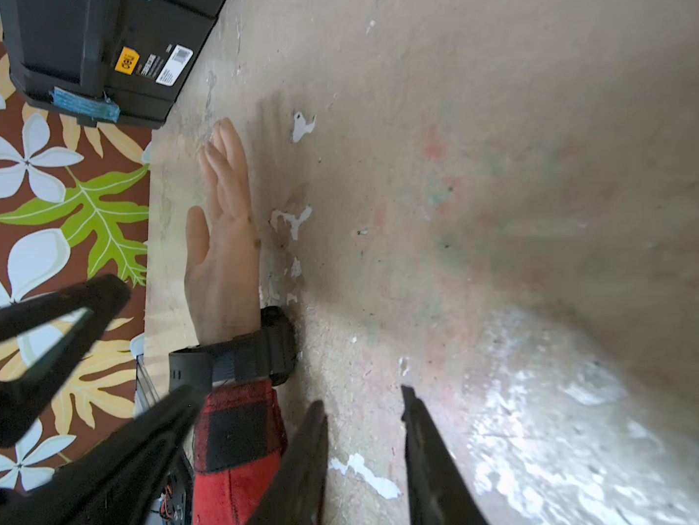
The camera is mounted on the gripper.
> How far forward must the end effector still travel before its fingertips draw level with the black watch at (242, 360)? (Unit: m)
It's 0.091 metres.
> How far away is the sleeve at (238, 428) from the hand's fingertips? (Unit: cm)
The fingertips are 14.8 centimetres from the sleeve at (238, 428).
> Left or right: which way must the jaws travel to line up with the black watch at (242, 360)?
Left for the black watch at (242, 360).
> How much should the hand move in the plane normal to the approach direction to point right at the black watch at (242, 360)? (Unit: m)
Aligning the claw with the black watch at (242, 360) in the tool frame takes 0.078 metres to the left and 0.076 metres down.
